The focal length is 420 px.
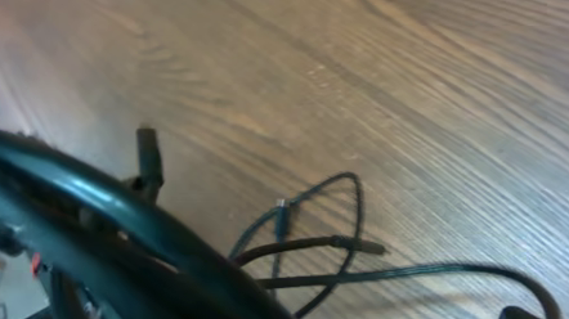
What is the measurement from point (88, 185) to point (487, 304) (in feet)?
0.931

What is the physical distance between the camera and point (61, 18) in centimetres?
63.8

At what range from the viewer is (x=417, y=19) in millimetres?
369

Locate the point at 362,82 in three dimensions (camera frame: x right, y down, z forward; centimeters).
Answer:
(7.0, -6.8, 37.4)

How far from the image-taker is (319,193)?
35.8cm

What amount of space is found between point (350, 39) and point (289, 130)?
0.104 m

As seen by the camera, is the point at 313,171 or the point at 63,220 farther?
the point at 313,171

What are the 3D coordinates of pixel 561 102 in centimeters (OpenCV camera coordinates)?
(20.1, -4.1, 29.6)

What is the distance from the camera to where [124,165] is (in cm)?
47.8

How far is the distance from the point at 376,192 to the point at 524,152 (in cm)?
11.2

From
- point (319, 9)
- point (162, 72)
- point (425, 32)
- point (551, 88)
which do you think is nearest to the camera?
point (551, 88)

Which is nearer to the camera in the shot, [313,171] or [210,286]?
[210,286]

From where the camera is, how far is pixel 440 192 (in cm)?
31.4

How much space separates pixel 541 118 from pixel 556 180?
47 millimetres

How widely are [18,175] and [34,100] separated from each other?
616 mm

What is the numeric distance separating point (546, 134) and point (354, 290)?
181mm

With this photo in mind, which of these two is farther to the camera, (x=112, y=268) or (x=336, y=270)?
(x=336, y=270)

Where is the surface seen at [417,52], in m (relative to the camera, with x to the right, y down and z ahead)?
(0.115, -0.093, 0.359)

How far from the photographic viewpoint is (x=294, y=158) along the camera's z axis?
14.97 inches

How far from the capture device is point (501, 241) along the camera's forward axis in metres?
0.285

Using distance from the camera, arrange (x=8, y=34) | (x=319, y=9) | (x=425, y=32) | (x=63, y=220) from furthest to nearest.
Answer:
1. (x=8, y=34)
2. (x=319, y=9)
3. (x=425, y=32)
4. (x=63, y=220)

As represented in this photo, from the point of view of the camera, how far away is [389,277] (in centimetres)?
31.0

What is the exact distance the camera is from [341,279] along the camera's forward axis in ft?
1.070
